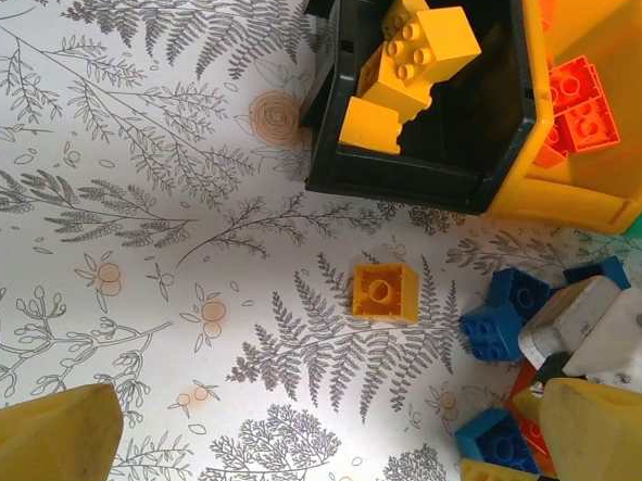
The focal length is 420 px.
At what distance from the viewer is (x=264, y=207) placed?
0.845ft

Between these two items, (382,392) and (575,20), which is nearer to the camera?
(382,392)

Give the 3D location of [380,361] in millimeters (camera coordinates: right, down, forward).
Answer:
(36, 74, 257)

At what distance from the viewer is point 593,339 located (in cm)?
15.0

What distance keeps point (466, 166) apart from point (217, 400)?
0.21 meters

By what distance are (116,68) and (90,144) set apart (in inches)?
2.02

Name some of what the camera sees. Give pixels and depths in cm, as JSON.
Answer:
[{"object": "lone yellow brick", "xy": [385, 290], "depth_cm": 24.9}, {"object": "orange bin", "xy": [579, 197], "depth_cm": 28.2}, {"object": "black bin", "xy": [416, 175], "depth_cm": 24.9}]

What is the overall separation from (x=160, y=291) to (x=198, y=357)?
4.1 centimetres

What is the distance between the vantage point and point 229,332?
233 millimetres

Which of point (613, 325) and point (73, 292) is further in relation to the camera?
point (73, 292)

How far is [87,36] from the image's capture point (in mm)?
249

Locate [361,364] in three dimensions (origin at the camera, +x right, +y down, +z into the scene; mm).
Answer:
(24, 74, 252)

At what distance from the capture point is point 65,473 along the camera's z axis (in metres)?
0.08

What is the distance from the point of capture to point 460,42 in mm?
250

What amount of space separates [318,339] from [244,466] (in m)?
0.08

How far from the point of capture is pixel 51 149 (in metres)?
0.23

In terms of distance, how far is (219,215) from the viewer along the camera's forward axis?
248mm

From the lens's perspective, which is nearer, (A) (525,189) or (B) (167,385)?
(B) (167,385)
